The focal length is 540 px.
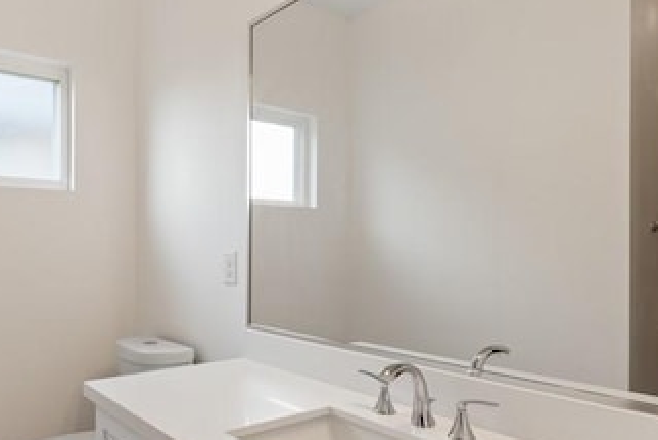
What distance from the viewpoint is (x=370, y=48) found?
146 cm

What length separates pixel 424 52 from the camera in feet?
4.41

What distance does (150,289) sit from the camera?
2.34 meters

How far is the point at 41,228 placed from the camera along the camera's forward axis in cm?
216

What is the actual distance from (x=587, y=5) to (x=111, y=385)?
4.38 feet

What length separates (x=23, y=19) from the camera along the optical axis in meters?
2.15

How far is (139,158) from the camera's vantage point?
2.44m

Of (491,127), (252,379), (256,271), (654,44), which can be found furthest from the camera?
(256,271)

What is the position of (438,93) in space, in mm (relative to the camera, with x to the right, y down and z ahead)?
(244, -291, 1308)

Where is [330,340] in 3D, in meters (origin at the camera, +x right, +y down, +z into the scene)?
(-0.01, 0.34, 1.50)

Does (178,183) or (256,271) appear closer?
(256,271)

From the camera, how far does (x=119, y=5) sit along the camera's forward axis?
245cm

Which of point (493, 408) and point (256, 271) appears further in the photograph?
point (256, 271)

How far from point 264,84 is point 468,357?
1.07 meters

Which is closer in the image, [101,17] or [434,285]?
[434,285]

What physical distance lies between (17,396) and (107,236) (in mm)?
774

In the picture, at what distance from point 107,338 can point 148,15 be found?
1494 millimetres

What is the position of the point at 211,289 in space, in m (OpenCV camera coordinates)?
(-0.45, 0.26, 1.98)

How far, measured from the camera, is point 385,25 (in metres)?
1.43

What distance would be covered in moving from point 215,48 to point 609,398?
1.65 m

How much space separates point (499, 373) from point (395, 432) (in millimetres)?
247

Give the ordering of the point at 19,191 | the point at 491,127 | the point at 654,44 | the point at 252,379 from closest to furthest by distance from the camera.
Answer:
the point at 654,44, the point at 491,127, the point at 252,379, the point at 19,191

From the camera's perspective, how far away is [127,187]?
2.44 metres
